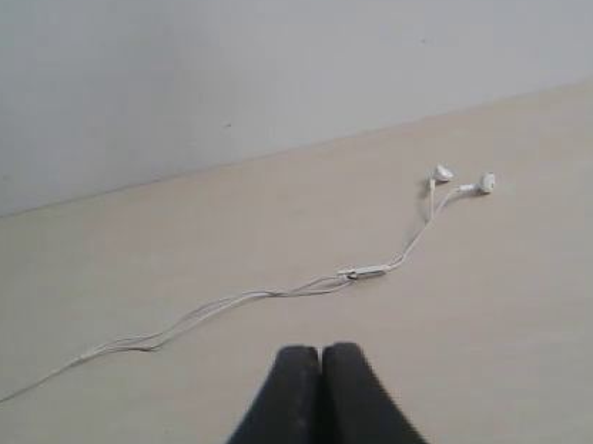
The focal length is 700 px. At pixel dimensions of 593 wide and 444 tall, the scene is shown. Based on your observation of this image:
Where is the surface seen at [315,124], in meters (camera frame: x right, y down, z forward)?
(0.020, -0.102, 0.729)

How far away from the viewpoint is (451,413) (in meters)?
0.37

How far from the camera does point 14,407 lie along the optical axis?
0.48 metres

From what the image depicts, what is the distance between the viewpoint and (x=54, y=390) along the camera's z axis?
48.7 centimetres

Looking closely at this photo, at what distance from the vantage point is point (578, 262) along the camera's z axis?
1.483 ft

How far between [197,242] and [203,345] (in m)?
0.15

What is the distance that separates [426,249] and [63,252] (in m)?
0.36

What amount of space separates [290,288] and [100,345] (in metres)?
0.14

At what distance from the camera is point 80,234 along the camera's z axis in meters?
0.70

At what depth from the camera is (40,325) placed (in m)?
0.57

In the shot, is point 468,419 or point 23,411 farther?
point 23,411

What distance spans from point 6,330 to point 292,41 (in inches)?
14.25

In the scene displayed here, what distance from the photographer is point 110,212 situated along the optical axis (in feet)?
2.38

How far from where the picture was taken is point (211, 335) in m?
0.49

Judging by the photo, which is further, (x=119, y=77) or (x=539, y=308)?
(x=119, y=77)

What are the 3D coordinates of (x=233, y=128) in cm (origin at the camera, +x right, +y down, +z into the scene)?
(-6.7, -9.8, 73.6)

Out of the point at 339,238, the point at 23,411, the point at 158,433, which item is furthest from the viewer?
the point at 339,238
